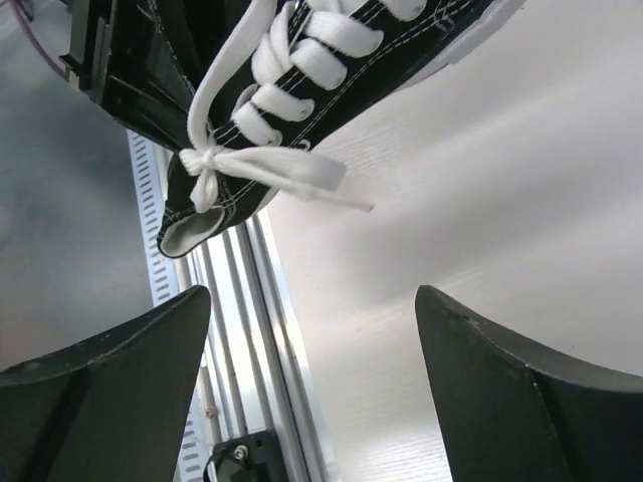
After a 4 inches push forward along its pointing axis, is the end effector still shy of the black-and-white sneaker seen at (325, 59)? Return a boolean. false
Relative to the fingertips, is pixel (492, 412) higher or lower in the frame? lower
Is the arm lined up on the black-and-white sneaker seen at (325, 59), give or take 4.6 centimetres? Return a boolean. false
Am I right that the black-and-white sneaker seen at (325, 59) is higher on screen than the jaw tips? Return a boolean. true
